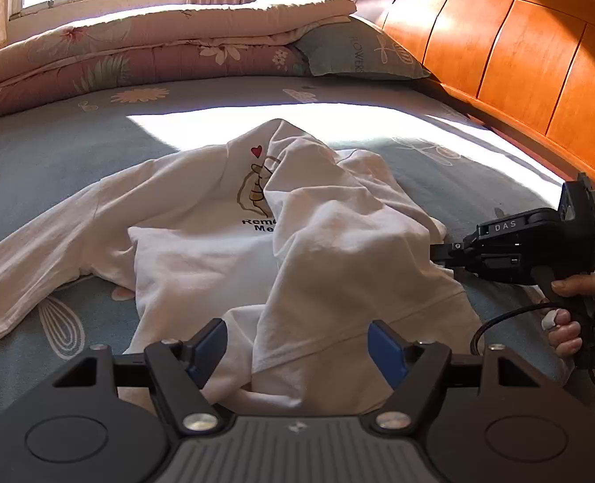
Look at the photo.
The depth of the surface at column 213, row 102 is six hundred fifty-seven millimetres.
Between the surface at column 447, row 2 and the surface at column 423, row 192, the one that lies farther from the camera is the surface at column 447, row 2.
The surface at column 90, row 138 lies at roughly four hundred seventy-six millimetres from the camera.
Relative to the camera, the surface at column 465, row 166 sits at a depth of five hundred fifty-four millimetres.
